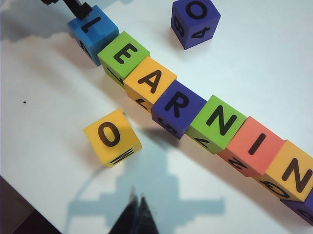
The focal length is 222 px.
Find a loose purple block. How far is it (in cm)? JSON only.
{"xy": [195, 21], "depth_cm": 30.1}
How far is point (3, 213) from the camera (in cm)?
100.0
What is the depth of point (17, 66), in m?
0.333
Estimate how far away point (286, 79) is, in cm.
33.6
